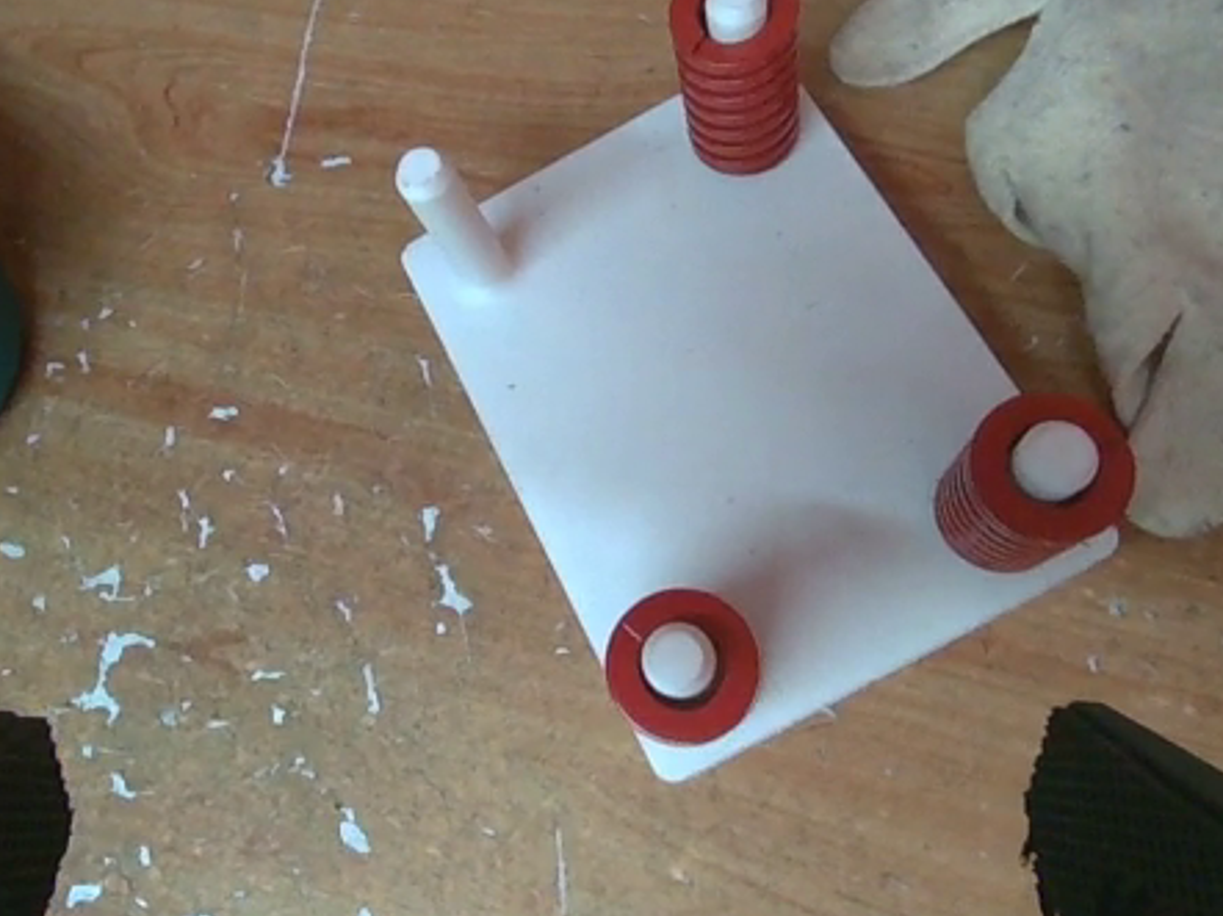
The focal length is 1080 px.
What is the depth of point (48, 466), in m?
0.325
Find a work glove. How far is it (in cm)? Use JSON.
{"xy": [1182, 136], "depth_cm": 25.6}
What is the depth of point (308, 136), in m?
0.341
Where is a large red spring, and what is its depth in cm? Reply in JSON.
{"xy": [997, 524], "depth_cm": 20.4}
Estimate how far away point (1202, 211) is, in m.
0.249
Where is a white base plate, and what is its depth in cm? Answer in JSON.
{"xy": [726, 380], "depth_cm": 27.3}
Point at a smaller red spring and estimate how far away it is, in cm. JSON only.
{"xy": [740, 87], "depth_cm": 24.9}
